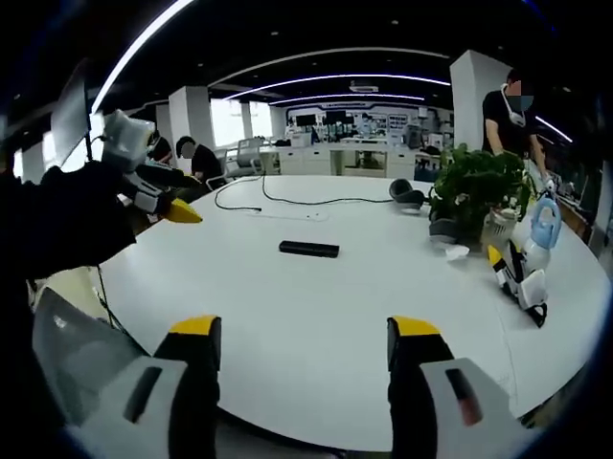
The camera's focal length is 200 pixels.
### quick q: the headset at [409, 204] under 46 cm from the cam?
No

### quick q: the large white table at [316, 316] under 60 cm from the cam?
Yes

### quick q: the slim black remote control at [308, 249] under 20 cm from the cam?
No

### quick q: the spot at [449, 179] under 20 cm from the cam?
No

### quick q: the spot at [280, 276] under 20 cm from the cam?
No

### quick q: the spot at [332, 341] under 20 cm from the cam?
No

